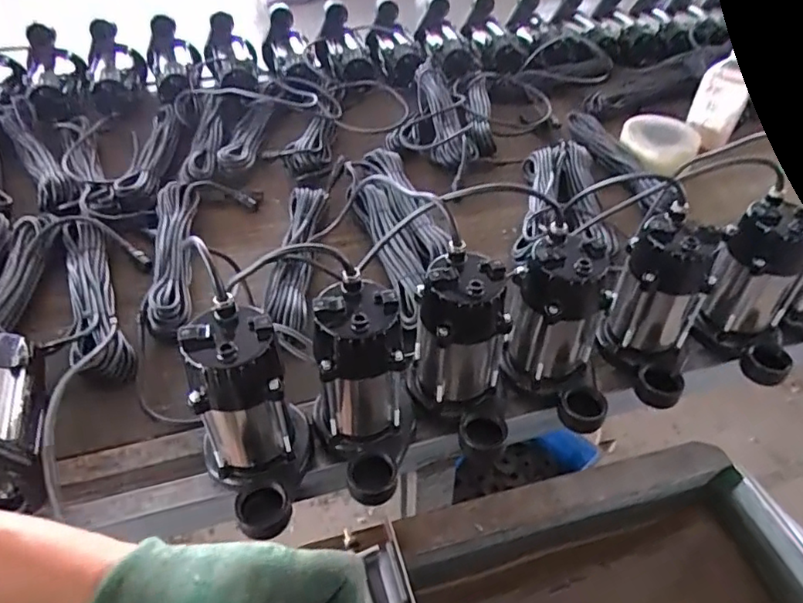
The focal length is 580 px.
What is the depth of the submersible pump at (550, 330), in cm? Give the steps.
Opposite edges: (575, 230), (571, 430)
Real size ≈ 23.8 cm
Apparent size = √((575 - 571)² + (430 - 230)²) = 200 px
Depth = focal length × real size / apparent size = 580 × 23.8 / 200 = 69.0 cm
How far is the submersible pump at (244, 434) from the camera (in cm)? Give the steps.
Opposite edges: (208, 309), (285, 527)
Real size ≈ 24.8 cm
Apparent size = √((285 - 208)² + (527 - 309)²) = 231 px
Depth = focal length × real size / apparent size = 580 × 24.8 / 231 = 62.3 cm
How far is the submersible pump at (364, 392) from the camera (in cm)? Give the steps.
Opposite edges: (364, 279), (363, 505)
Real size ≈ 24.0 cm
Apparent size = √((364 - 363)² + (505 - 279)²) = 226 px
Depth = focal length × real size / apparent size = 580 × 24.0 / 226 = 61.6 cm
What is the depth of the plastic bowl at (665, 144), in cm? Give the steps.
Opposite edges: (620, 141), (701, 141)
Real size ≈ 15.6 cm
Apparent size = 701 - 620 = 81 px
Depth = focal length × real size / apparent size = 580 × 15.6 / 81 = 111.7 cm
